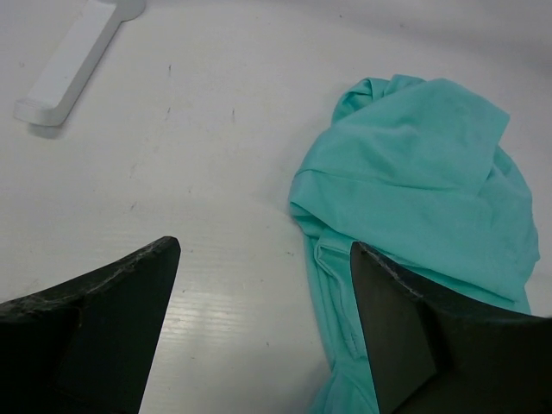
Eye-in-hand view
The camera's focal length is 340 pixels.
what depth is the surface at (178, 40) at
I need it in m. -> 0.374 m.
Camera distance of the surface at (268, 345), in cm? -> 26.8 cm.
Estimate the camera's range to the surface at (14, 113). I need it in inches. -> 12.4 in.
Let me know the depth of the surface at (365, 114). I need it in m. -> 0.301 m.
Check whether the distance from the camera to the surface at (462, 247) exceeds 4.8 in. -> Yes.
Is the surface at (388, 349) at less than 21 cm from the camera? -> Yes.
